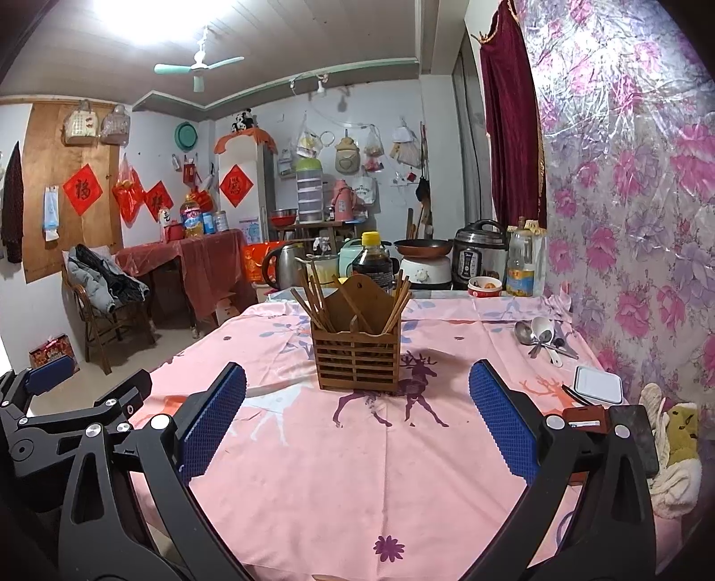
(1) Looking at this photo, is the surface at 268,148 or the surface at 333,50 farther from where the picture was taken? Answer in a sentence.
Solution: The surface at 268,148 lies farther out.
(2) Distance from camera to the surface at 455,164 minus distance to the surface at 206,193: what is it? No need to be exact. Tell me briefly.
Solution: -0.5 m, approximately.
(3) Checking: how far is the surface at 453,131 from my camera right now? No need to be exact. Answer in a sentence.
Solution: I'd estimate 2.1 m.
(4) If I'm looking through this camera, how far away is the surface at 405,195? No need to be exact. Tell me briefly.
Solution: About 2.5 m.
